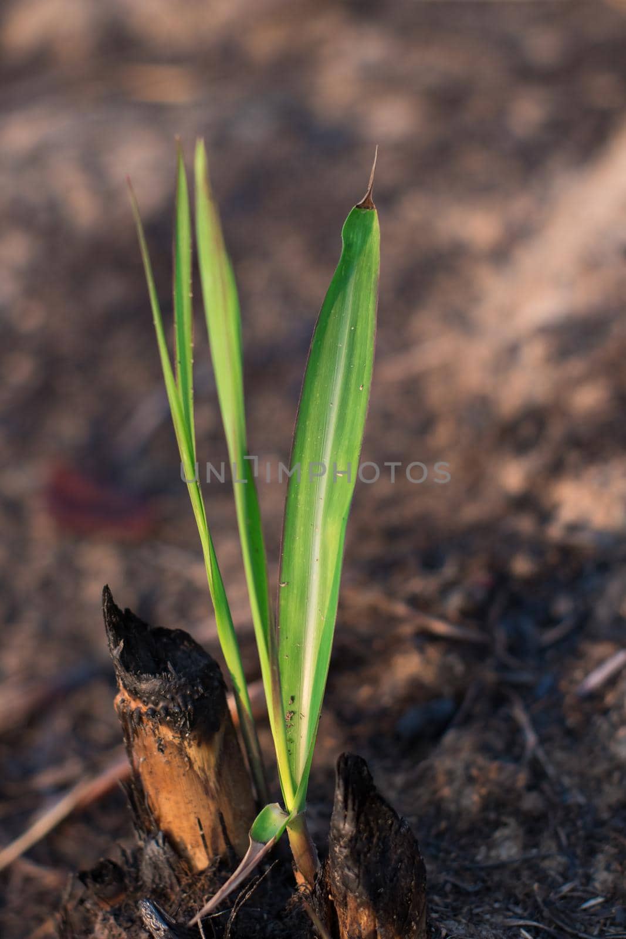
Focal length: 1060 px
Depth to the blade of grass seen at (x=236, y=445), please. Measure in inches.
13.5 inches

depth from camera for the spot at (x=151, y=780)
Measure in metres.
0.392 metres

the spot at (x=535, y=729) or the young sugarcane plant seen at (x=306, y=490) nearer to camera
the young sugarcane plant seen at (x=306, y=490)

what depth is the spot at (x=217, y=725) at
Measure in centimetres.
39.0 centimetres

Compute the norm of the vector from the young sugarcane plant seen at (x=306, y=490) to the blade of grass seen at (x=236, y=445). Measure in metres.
0.032 metres

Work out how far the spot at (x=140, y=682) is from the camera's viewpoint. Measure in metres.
0.379 metres

